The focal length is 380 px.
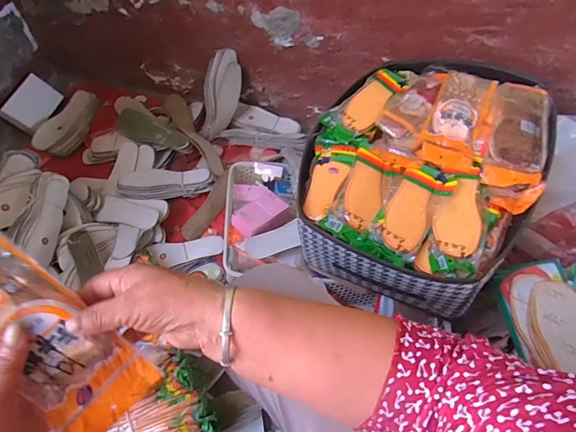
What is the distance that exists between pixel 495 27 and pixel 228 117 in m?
0.637

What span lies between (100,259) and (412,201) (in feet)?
2.090

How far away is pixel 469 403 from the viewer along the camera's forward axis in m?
0.251

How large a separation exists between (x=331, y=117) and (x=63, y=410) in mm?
611

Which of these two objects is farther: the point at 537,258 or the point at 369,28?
the point at 369,28

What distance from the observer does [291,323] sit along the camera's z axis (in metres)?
0.282

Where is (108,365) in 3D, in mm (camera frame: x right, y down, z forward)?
(-152, 127, 307)

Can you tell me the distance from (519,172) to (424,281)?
0.236m

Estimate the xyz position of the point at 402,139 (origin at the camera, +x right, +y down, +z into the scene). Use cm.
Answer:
(19.6, -13.4, 67.6)

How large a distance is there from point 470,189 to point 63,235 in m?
0.806

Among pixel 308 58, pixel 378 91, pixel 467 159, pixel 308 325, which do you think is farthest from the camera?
pixel 308 58

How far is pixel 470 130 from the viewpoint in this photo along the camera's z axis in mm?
662

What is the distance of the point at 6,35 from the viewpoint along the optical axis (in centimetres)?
96.0

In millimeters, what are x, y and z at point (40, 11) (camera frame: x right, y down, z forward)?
(-677, -561, 978)

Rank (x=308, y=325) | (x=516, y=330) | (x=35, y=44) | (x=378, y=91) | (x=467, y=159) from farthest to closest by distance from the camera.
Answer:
1. (x=35, y=44)
2. (x=378, y=91)
3. (x=467, y=159)
4. (x=516, y=330)
5. (x=308, y=325)

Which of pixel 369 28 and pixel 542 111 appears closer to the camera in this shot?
pixel 542 111

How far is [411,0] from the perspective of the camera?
804 mm

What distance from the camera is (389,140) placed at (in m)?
0.691

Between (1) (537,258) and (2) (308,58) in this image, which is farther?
(2) (308,58)

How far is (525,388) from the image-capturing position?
0.775 ft

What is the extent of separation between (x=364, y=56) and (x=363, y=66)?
0.023m

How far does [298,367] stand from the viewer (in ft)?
0.928

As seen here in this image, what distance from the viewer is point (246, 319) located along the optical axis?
0.278m
